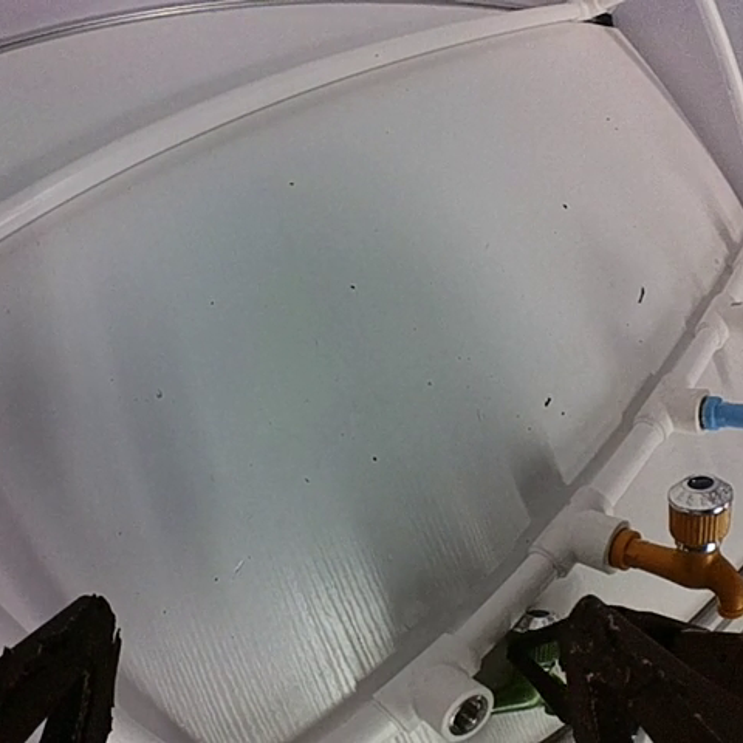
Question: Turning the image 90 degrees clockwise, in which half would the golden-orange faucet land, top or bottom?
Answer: Bottom

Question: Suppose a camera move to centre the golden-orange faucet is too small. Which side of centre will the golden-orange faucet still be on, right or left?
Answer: Right

